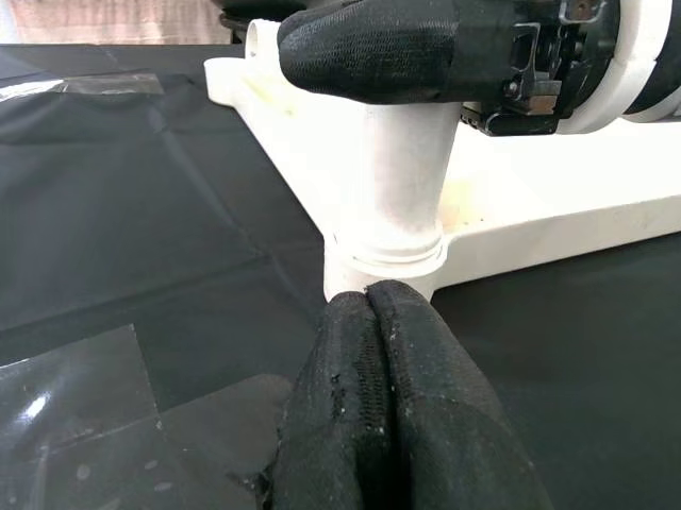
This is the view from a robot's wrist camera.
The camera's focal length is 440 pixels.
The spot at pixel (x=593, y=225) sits 9.1 inches from the camera.
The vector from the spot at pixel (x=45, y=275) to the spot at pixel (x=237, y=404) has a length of 4.8 inches.
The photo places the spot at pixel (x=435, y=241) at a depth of 7.0 inches.
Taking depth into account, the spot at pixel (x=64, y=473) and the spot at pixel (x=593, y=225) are 10.1 inches apart.
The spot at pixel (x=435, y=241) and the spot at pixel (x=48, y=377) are 6.3 inches apart.
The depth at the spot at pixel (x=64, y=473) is 5.4 inches.
